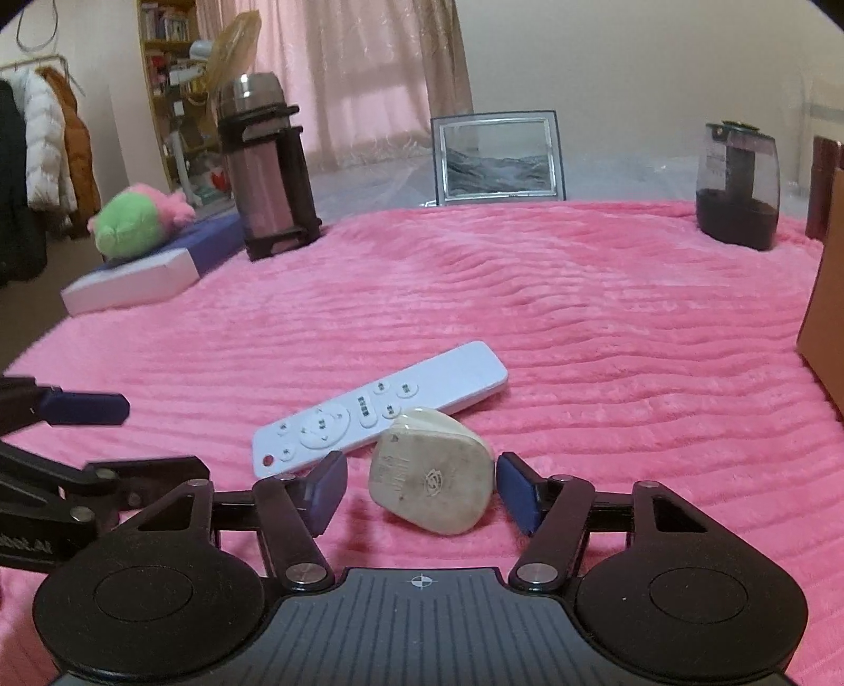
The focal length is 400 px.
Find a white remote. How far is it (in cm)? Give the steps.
Location: (380, 405)
Edge pixels: (252, 462), (500, 362)
Apparent size = √((500 - 252)² + (462 - 362)²) = 267 px
Physical size ≈ 14.7 cm
Distance = focal length · physical size / apparent size = 400 · 14.7 / 267 = 22.0 cm
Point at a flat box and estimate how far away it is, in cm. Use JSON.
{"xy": [152, 265], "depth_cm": 47.7}
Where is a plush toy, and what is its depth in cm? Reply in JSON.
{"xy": [139, 220], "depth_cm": 50.6}
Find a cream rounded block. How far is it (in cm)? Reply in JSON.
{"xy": [431, 478], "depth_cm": 15.1}
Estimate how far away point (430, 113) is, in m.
1.620
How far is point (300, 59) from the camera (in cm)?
152.0
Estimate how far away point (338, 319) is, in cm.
32.4
